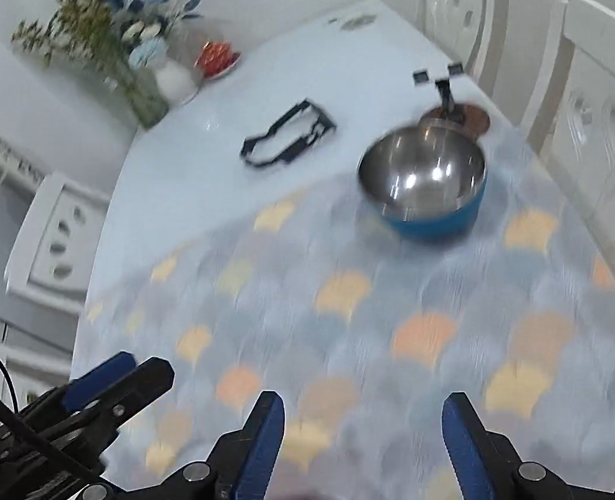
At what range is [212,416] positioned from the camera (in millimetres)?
344

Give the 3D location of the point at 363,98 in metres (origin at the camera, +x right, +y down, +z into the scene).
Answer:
(0.080, -0.243, 0.536)

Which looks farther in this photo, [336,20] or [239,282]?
[336,20]

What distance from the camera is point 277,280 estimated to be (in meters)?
0.40

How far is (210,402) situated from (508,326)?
305 millimetres

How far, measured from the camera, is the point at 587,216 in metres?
0.33

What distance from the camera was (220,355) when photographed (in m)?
0.38

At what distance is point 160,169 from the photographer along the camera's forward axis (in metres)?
0.73

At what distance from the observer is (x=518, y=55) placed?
427 millimetres

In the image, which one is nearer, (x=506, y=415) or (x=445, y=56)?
(x=506, y=415)

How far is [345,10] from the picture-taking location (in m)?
0.83

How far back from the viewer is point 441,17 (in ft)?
2.03

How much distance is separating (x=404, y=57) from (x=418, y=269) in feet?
1.46

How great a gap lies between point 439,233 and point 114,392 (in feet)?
0.92

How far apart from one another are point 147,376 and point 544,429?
0.883 ft

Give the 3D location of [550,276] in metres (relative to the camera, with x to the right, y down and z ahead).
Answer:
(0.207, 0.016, 0.259)

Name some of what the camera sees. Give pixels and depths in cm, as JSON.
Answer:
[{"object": "mat", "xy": [414, 316], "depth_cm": 30.3}]

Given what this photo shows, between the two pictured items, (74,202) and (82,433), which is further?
(74,202)
